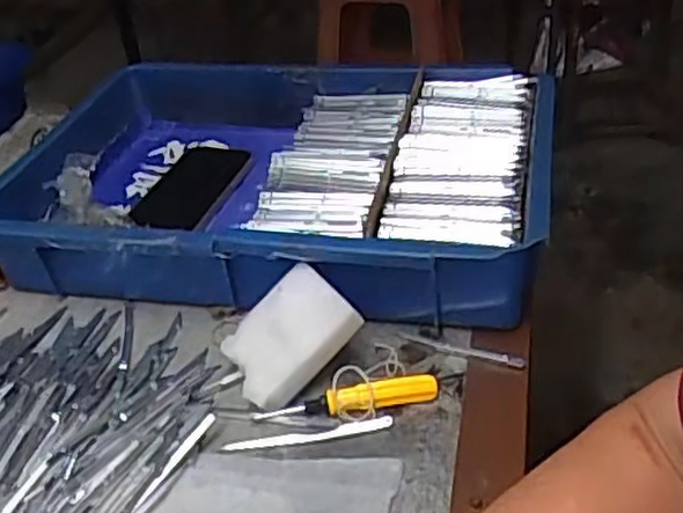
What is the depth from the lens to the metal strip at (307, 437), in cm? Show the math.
Edge pixels: (221, 450), (394, 421)
True size across the line of sight ≈ 10.8 cm
Apparent size = sqrt((394 - 221)^2 + (450 - 421)^2) = 175 px
Focal length ≈ 790 px
Distance from the camera = focal length * true size / apparent size = 790 * 10.8 / 175 = 48.8 cm
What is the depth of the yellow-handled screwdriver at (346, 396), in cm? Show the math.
Edge pixels: (252, 416), (440, 384)
True size across the line of sight ≈ 12.0 cm
Apparent size = sqrt((440 - 252)^2 + (416 - 384)^2) = 191 px
Distance from the camera = focal length * true size / apparent size = 790 * 12.0 / 191 = 49.6 cm
